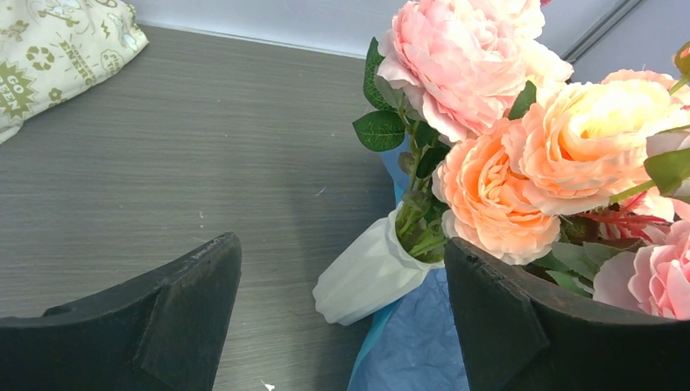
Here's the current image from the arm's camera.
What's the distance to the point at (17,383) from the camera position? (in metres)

Measured from the camera, the point at (17,383) is 0.054m away.

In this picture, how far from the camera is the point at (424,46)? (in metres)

The distance between the lens and the point at (424,46) is 0.171m.

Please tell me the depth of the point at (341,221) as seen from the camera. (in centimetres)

Relative to the camera, the point at (341,221) sits at a depth of 60.4cm.

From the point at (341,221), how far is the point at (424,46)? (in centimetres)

A straight line from the point at (341,221) to the point at (424,46) would be 44.9cm long.

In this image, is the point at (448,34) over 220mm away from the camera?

No

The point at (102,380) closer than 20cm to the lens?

Yes

